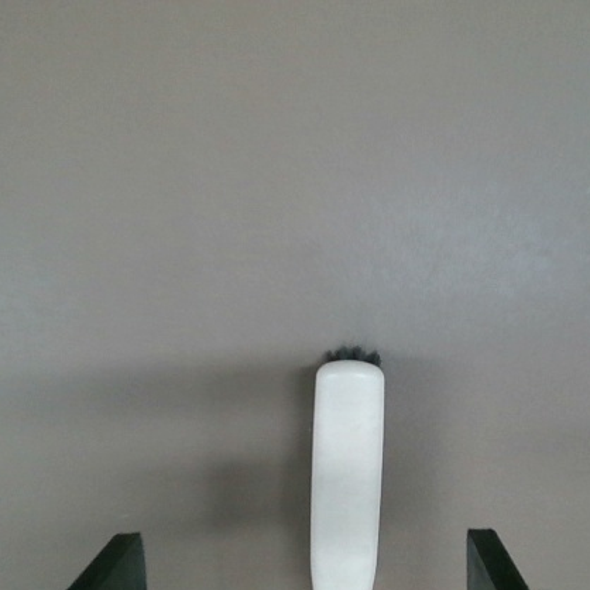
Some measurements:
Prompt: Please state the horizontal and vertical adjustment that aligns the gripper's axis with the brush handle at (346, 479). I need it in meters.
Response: Move 0.014 m right and 0.031 m down.

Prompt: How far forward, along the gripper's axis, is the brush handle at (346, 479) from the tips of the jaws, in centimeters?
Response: Approximately 13.2 cm.

